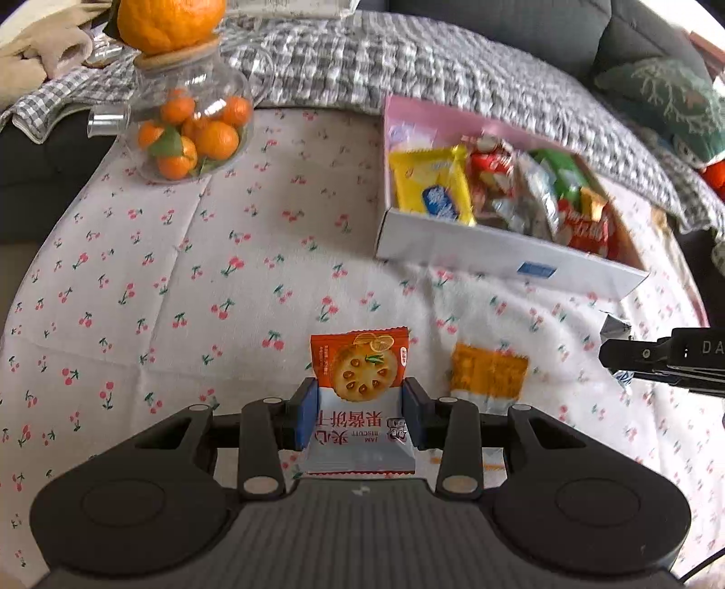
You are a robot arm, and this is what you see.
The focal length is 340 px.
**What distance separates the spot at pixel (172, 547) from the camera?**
0.038 meters

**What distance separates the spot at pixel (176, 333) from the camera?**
0.195 meters

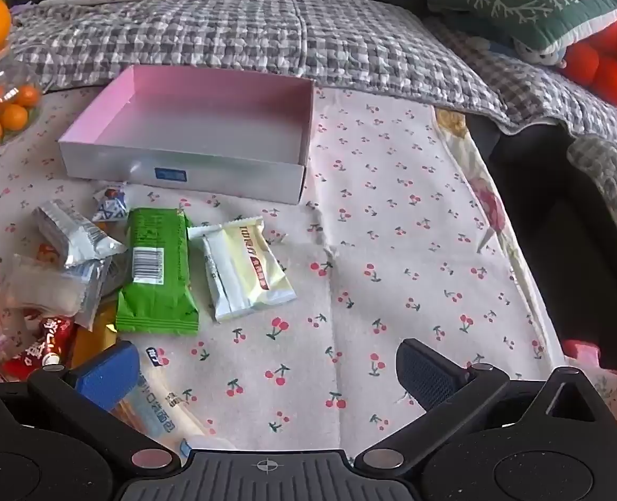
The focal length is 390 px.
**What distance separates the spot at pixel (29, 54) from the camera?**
0.442 meters

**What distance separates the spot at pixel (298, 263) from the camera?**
0.322 meters

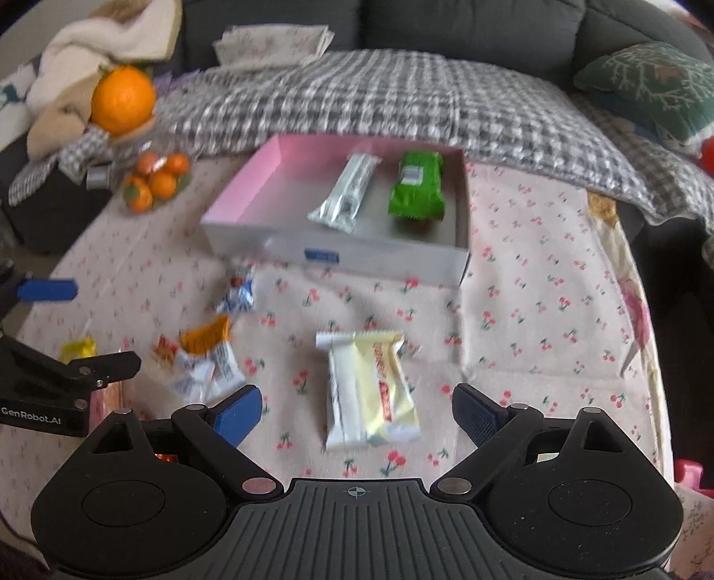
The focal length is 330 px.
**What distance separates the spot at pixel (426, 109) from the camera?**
0.383 meters

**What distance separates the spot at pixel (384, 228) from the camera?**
0.336 meters

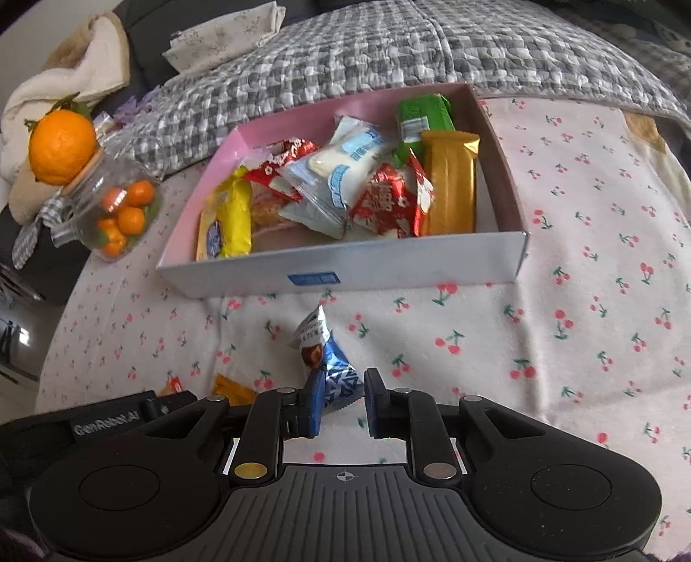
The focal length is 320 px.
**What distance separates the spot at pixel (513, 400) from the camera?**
0.140 meters

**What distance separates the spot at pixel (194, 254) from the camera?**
0.251 meters

